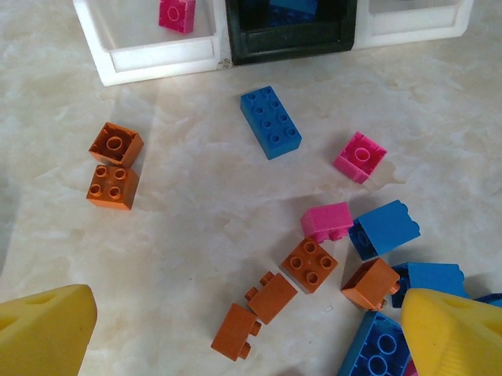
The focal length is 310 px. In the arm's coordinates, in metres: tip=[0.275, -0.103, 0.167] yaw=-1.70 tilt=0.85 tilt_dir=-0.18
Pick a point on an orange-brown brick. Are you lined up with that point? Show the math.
Orange-brown brick: at (309, 262)
Where the gripper would land if lowered vertically: (237, 312)
Gap right in the picture ≈ 0.055 m
Gap up in the picture ≈ 0.036 m
Picture right, in the arm's axes = (cos(yaw), sin(yaw)) = (cos(-1.70), sin(-1.70)) = (-0.129, -0.992)
Picture up, in the arm's axes = (-sin(yaw), cos(yaw)) = (0.992, -0.129)
Move = gap right · picture right + gap up · picture up = 0.055 · (-0.129, -0.992) + 0.036 · (0.992, -0.129) = (0.029, -0.059) m
Target = tip + move = (0.275, -0.103) + (0.029, -0.059) = (0.304, -0.162) m
Length of the move = √(0.029² + (-0.059)²) = 0.066 m
Lined up (within 0.02 m)? 0.066 ≥ 0.02, so no
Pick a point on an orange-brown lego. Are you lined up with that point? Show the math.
Orange-brown lego: at (239, 324)
Where the gripper would land if lowered vertically: (237, 312)
Gap right in the picture ≈ 0.002 m
Gap up in the picture ≈ -0.008 m
Picture right, in the arm's axes = (cos(yaw), sin(yaw)) = (cos(-1.70), sin(-1.70)) = (-0.129, -0.992)
Picture up, in the arm's axes = (-sin(yaw), cos(yaw)) = (0.992, -0.129)
Move = gap right · picture right + gap up · picture up = 0.002 · (-0.129, -0.992) + (-0.008) · (0.992, -0.129) = (-0.008, -0.001) m
Target = tip + move = (0.275, -0.103) + (-0.008, -0.001) = (0.267, -0.104) m
Length of the move = √((-0.008)² + (-0.001)²) = 0.008 m
Lined up (within 0.02 m)? 0.008 < 0.02, so yes
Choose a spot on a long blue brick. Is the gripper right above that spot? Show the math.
Long blue brick: at (274, 129)
Where the gripper would land if lowered vertically: (237, 312)
Gap right in the picture ≈ 0.032 m
Gap up in the picture ≈ 0.153 m
Picture right, in the arm's axes = (cos(yaw), sin(yaw)) = (cos(-1.70), sin(-1.70)) = (-0.129, -0.992)
Picture up, in the arm's axes = (-sin(yaw), cos(yaw)) = (0.992, -0.129)
Move = gap right · picture right + gap up · picture up = 0.032 · (-0.129, -0.992) + 0.153 · (0.992, -0.129) = (0.148, -0.051) m
Target = tip + move = (0.275, -0.103) + (0.148, -0.051) = (0.423, -0.154) m
Length of the move = √(0.148² + (-0.051)²) = 0.157 m
Lined up (within 0.02 m)? 0.157 ≥ 0.02, so no
